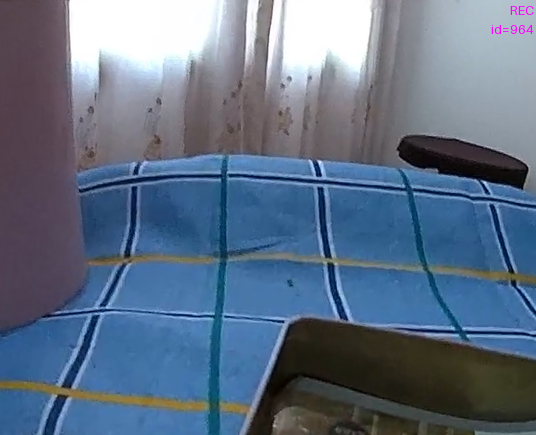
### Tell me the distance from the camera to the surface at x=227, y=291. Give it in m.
0.320 m

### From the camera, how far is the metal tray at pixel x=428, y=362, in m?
0.202 m

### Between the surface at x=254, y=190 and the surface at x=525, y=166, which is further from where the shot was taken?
the surface at x=525, y=166

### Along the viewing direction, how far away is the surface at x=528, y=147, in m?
2.252 m

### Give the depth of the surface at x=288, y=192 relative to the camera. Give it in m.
0.392 m

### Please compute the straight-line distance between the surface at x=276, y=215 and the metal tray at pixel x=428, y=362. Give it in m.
0.202 m

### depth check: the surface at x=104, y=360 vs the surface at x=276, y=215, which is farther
the surface at x=276, y=215

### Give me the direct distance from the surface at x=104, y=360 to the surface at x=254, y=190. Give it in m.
0.195 m

